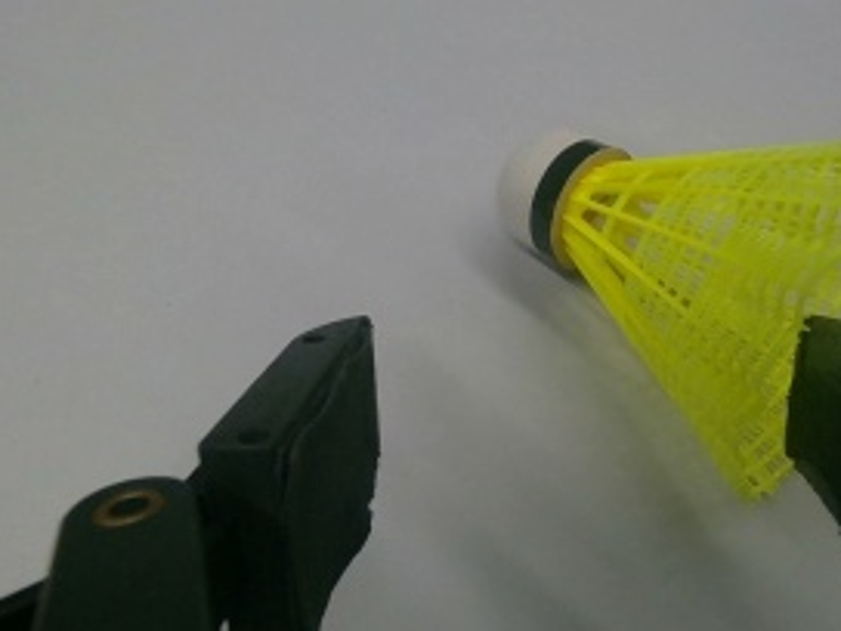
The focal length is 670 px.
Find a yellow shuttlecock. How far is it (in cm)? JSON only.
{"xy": [672, 261], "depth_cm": 11.2}
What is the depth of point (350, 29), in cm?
19.3
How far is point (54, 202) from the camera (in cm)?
15.7
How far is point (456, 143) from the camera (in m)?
0.17
